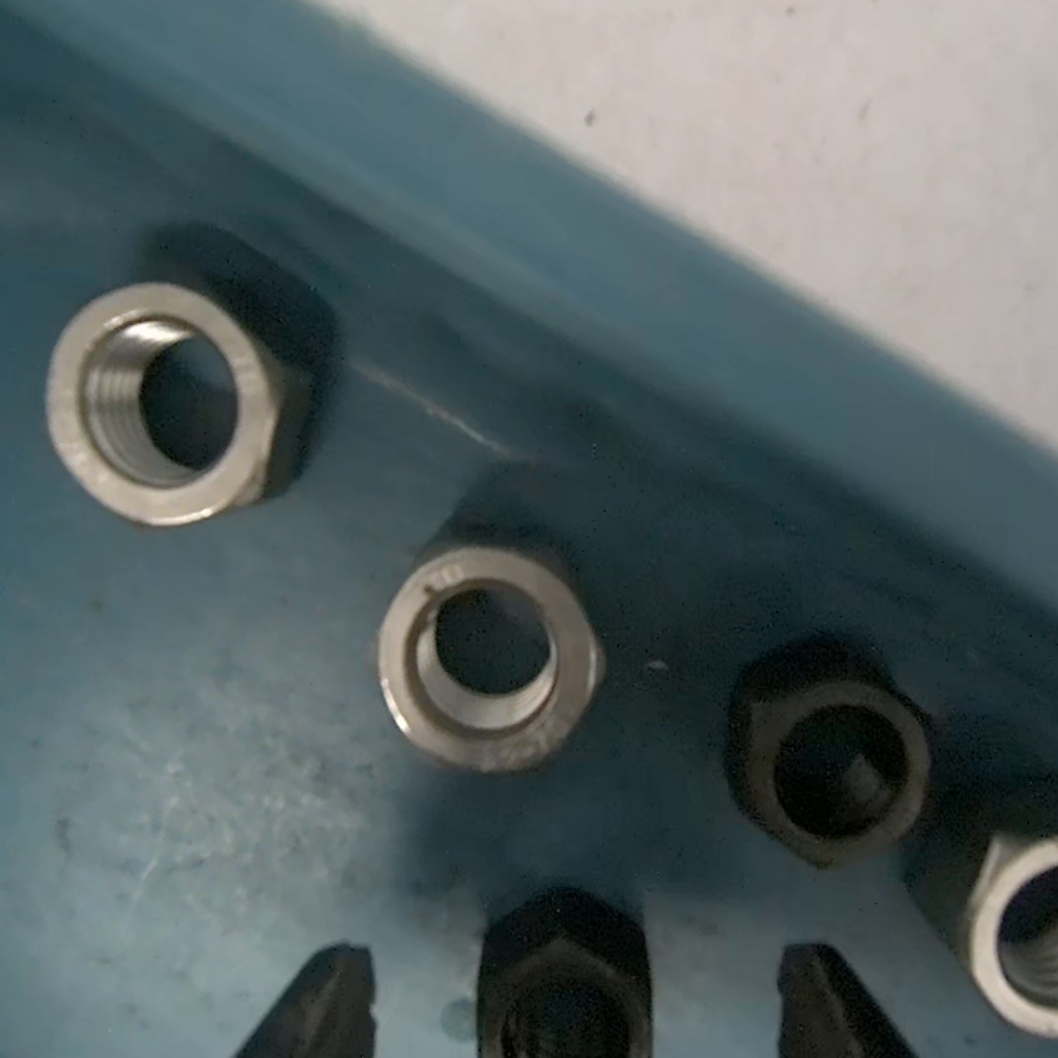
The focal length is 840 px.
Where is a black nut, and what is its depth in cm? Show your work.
Location: (561, 994)
Edges: (478, 1010), (650, 1002)
Apparent size = √((650 − 478)² + (1010 − 1002)²) = 172 px
Real size ≈ 2.0 cm
Distance from the camera = focal length × real size / apparent size = 840 × 2.0 / 172 = 9.8 cm
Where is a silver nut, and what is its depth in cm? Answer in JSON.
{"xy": [1044, 901], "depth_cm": 10.2}
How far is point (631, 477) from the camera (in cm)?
10.0
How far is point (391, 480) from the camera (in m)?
0.100
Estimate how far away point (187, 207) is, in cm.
9.6
